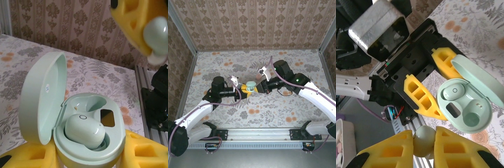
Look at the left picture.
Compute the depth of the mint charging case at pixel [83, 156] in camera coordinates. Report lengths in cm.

6.2 cm

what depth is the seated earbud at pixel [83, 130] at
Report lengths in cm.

6.8 cm

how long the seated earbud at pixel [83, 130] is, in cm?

2.1 cm

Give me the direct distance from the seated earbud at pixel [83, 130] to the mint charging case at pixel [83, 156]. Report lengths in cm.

1.2 cm

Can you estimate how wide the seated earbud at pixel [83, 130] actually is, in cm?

1.4 cm

